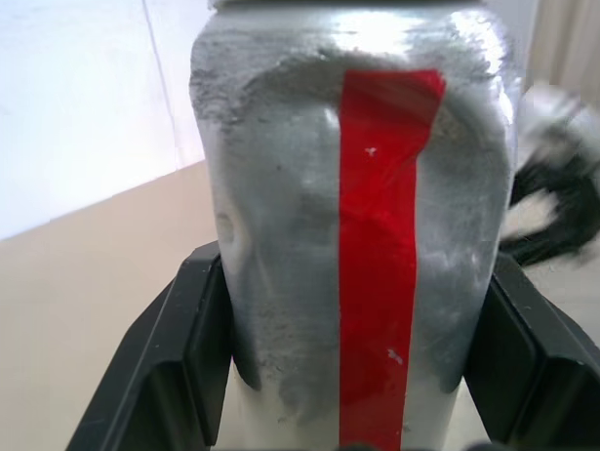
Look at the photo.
[INFO] the jar at pixel column 353, row 236 camera distance: 2.2 inches
[INFO] farther one between the surface at column 81, row 53 and the surface at column 341, row 402: the surface at column 81, row 53
[INFO] the surface at column 200, row 272 camera range: 2.9 inches
[INFO] distance from camera to the surface at column 242, row 235: 2.4 inches
[INFO] line length the surface at column 472, row 190 to the jar at pixel column 353, row 236: 0.8 inches
[INFO] the surface at column 341, row 402 ↔ the surface at column 242, row 235 distance: 1.4 inches
